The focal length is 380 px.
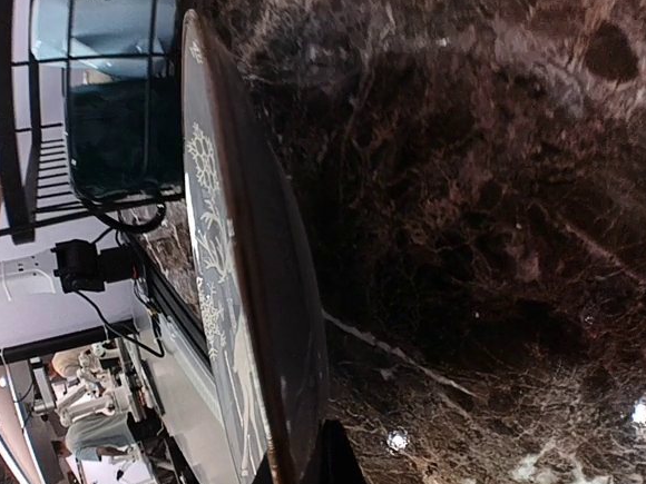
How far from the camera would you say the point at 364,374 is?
0.595ft

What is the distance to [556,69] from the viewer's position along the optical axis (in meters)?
0.088

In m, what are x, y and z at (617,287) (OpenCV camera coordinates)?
(0.083, 0.013, 0.085)

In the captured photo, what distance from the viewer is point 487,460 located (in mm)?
127

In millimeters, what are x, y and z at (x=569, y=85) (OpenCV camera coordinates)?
(70, -44, 86)

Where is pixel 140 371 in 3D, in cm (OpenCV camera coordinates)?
(-50.7, 36.3, 94.4)

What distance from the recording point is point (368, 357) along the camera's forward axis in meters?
0.178

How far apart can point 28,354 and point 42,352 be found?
0.126ft

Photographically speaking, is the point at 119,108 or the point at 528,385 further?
the point at 119,108

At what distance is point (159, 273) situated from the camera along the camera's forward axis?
0.502 m

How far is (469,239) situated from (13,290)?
657mm

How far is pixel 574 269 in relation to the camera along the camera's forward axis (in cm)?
9.6

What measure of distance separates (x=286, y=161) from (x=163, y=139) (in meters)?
0.099

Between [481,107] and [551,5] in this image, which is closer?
[551,5]

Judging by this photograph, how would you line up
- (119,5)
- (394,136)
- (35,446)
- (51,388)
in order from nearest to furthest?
(394,136), (119,5), (35,446), (51,388)

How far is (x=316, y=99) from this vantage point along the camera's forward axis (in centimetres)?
17.4

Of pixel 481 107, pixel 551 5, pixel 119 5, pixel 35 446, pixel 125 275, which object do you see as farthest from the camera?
pixel 35 446

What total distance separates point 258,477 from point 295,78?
176mm

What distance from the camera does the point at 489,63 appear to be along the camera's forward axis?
10.4cm

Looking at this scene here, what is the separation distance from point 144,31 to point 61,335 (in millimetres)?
810

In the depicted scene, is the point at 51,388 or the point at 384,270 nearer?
the point at 384,270

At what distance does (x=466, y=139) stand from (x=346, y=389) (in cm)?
14.2

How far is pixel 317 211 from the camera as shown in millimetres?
189
